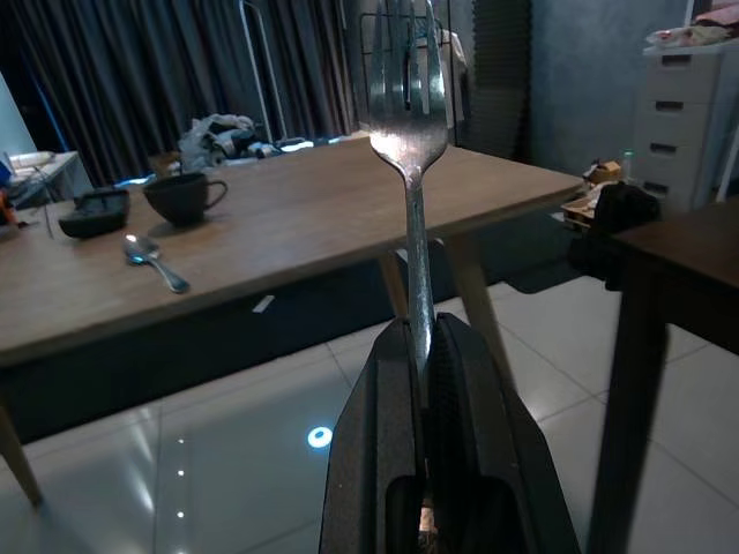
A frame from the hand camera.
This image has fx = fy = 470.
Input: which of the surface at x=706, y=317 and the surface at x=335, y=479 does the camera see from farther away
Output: The surface at x=706, y=317.
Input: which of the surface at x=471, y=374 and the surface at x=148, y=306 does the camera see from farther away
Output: The surface at x=148, y=306.
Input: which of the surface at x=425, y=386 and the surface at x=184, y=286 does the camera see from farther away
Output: The surface at x=184, y=286.
